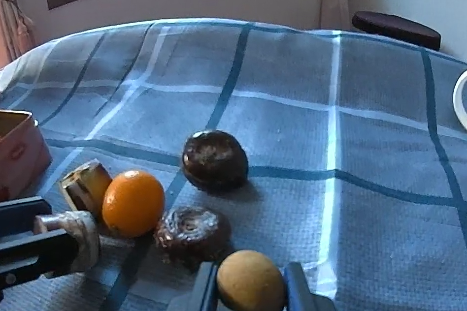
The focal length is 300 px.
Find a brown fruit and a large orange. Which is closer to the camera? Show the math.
Brown fruit: at (250, 281), depth ≈ 10.3 cm
Large orange: at (132, 207), depth ≈ 15.6 cm
Depths: 10.3 < 15.6
Answer: brown fruit
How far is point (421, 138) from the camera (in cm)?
24.4
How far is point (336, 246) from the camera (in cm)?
15.3
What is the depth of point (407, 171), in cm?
20.9
